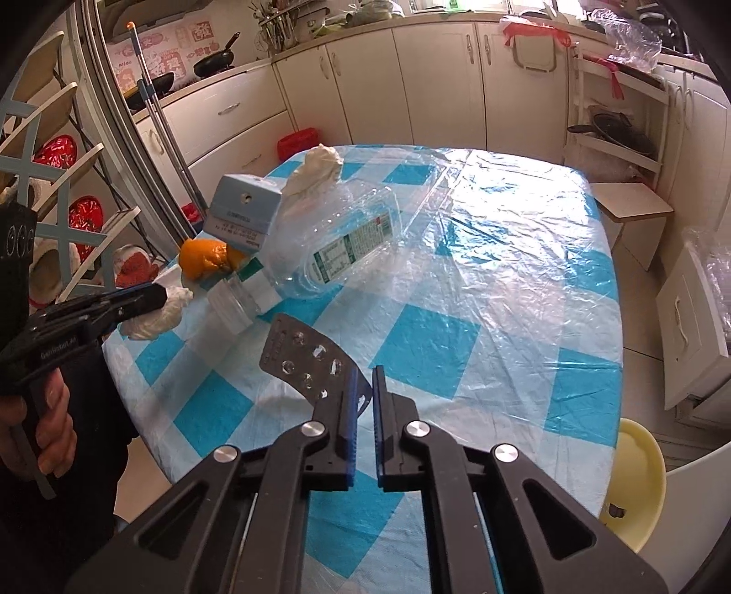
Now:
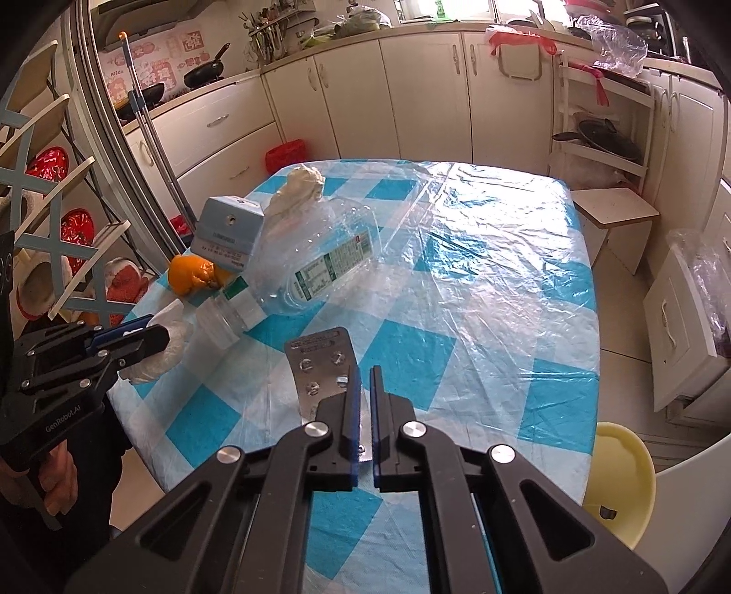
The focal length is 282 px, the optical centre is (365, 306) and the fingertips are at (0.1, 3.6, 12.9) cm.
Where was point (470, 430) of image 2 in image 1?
[496, 420]
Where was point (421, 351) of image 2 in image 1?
[445, 336]
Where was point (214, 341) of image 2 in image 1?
[227, 324]
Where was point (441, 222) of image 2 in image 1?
[461, 208]
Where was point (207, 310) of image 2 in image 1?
[220, 293]
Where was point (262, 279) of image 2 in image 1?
[278, 261]
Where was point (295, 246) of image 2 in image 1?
[314, 226]
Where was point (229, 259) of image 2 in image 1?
[243, 239]
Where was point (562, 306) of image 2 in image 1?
[586, 295]
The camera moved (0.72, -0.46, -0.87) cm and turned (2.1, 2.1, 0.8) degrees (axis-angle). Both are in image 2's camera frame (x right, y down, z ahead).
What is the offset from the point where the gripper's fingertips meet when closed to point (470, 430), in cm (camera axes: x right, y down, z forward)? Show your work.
In image 1: (496, 420)
Lens distortion: too large to triangulate
Estimated depth ≈ 14.0 cm
Right of the camera ≈ 5.9 cm
Down from the camera ≈ 6.9 cm
From the fingertips = (right, down, depth) − fingertips = (5.9, 6.9, 14.0) − (0.1, 3.6, 12.9) = (5.8, 3.3, 1.1) cm
If I closed now, would that point be between the fingertips? no
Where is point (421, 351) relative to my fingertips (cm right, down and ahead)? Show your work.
In image 1: (445, 336)
Lens distortion: small
Corrected for the turn = (445, 336) rotated by (-2.1, -2.1, -0.8) degrees = (435, 345)
Parallax in x = 435 − 421 = 14 px
Pixels from centre = 435 − 365 = 70 px
Depth = (focal length × move right − pixels from centre × move ahead) ÷ parallax = (282 × 0.72 − 70 × (-0.87)) ÷ 14 = (203.04 − (-60.9)) ÷ 14 = 263.94 ÷ 14 = 18.9 cm
Right of the camera = (x − centre x) × depth ÷ focal length = (421 − 365) × 18.9 ÷ 282 = 3.8 cm
Down from the camera = (y − centre y) × depth ÷ focal length = (351 − 306) × 18.9 ÷ 282 = 3.0 cm
From the fingertips = (right, down, depth) − fingertips = (3.8, 3.0, 18.9) − (0.1, 3.6, 12.9) = (3.7, -0.6, 6.0) cm
If I closed now, would that point be between the fingertips? no
